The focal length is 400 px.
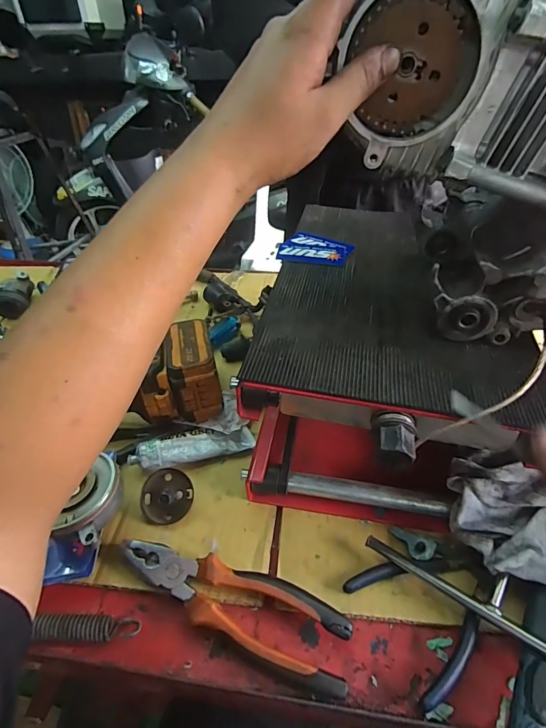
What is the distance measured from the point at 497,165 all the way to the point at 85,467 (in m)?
0.318

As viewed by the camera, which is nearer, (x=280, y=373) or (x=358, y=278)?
(x=280, y=373)

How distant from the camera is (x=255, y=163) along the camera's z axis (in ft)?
0.774

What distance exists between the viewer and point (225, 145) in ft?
0.763

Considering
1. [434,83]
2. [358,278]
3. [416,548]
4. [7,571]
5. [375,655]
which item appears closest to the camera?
[7,571]

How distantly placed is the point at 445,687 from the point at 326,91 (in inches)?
15.30

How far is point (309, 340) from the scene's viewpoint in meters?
0.317

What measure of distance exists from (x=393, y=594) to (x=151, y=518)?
222 millimetres

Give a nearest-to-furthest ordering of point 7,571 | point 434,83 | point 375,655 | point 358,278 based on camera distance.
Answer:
point 7,571 → point 434,83 → point 375,655 → point 358,278

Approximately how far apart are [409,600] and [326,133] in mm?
348

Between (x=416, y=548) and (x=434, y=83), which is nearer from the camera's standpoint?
(x=434, y=83)

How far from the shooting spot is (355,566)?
33.7 centimetres

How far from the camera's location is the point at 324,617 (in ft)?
0.973

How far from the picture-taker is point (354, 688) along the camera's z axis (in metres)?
0.284

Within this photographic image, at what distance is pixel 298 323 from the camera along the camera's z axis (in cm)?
33.2

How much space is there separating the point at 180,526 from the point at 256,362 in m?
0.186

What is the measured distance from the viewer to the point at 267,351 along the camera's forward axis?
0.305 metres

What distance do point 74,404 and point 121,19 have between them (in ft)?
8.338

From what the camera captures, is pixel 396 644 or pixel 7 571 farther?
pixel 396 644

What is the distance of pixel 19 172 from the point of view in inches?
86.92

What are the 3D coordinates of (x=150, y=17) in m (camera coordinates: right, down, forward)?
(-0.521, -1.472, 1.683)

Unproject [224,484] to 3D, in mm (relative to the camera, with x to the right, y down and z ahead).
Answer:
(-49, 123, 402)

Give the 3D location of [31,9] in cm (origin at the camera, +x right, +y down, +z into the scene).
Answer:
(-108.2, -159.0, 177.4)
